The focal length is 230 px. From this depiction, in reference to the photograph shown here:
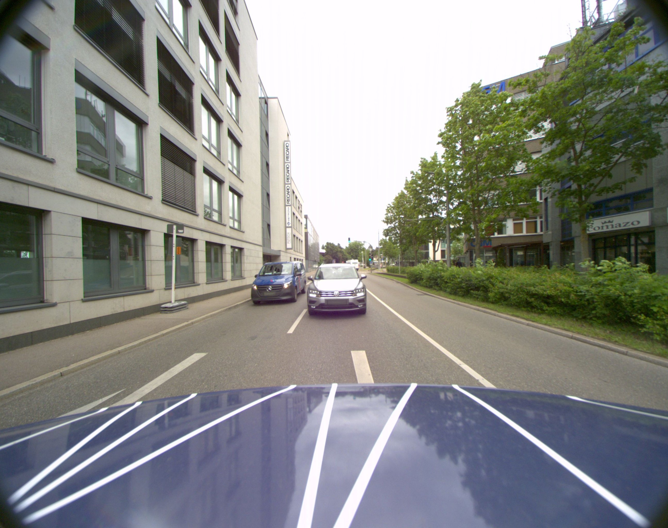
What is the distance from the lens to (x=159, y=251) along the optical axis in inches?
321

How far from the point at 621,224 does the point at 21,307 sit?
907 inches

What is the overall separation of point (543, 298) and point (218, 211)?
1442 centimetres

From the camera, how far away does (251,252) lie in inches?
666

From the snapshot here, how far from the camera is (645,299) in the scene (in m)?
4.24

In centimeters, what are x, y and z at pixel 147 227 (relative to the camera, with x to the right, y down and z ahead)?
(-614, -127, 768)

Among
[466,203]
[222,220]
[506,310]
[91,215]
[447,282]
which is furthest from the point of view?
[466,203]

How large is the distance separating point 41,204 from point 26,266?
4.42 feet

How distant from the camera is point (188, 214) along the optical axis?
10.0 metres

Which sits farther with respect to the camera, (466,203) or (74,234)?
(466,203)

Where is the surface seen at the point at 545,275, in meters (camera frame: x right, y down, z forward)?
(10.66, 0.43, 11.88)

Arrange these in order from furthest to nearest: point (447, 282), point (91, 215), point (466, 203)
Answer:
1. point (466, 203)
2. point (447, 282)
3. point (91, 215)

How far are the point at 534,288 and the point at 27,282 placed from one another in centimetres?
1227

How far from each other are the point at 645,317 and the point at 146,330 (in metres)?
11.0

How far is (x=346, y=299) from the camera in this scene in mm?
6868

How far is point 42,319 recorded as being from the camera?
4.89 meters

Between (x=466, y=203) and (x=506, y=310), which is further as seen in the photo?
(x=466, y=203)

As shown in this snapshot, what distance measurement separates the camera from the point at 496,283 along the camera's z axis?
822 cm

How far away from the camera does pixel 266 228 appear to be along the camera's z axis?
2651cm

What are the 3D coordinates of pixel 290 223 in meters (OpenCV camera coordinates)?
(-5.63, -5.36, 29.18)

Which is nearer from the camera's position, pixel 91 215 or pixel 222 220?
pixel 91 215

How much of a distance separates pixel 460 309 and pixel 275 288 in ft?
24.1

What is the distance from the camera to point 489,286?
27.5 feet
